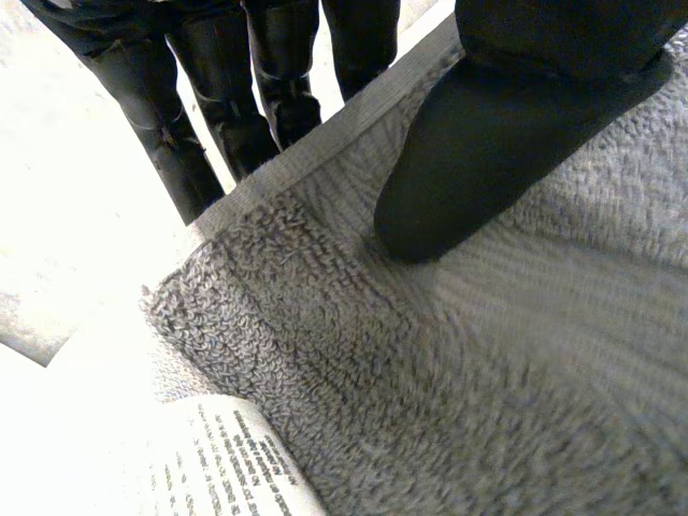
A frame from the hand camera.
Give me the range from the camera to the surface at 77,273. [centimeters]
Maybe 51.2cm.

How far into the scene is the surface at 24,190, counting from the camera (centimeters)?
That's 46.5cm.

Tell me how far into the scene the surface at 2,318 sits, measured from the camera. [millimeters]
That's 500mm.

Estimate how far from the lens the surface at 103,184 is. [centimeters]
The depth is 49.0cm.

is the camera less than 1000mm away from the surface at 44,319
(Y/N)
Y.

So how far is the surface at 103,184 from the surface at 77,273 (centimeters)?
Somewhere around 11.6cm.

